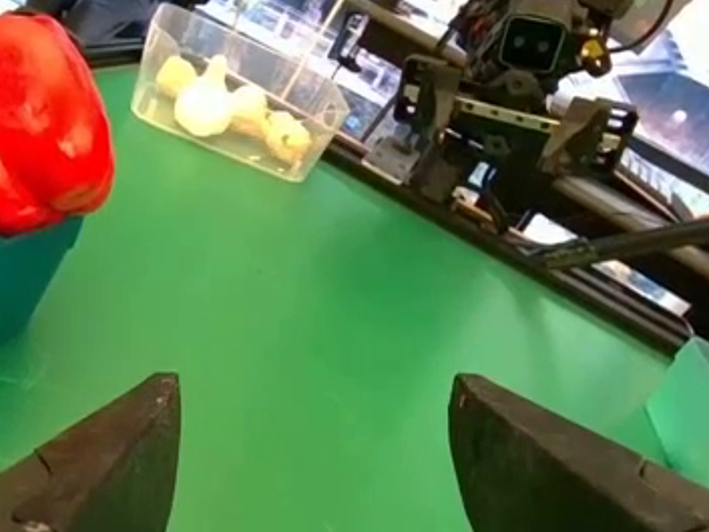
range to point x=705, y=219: 28 inches
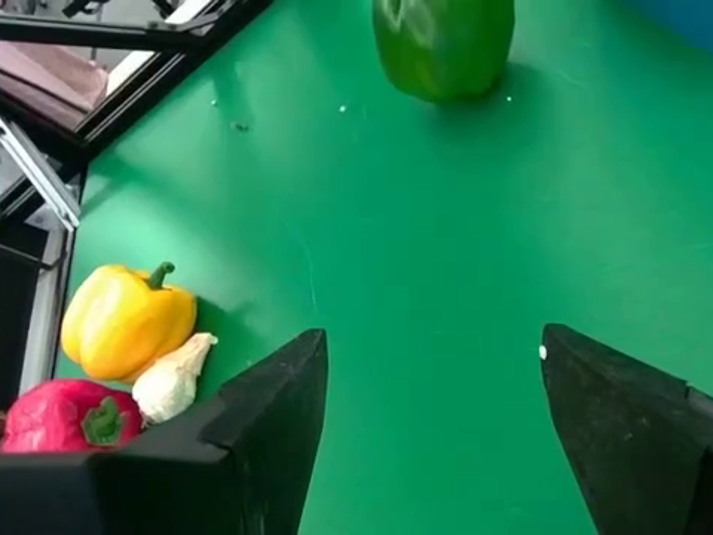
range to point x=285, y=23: 20 inches
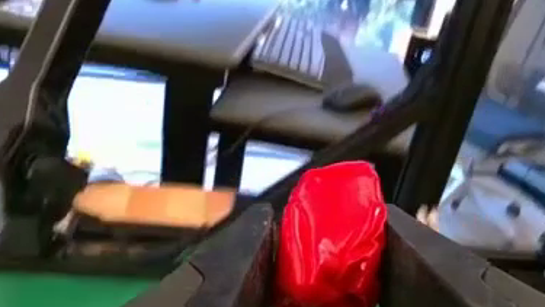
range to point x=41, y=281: 17 inches
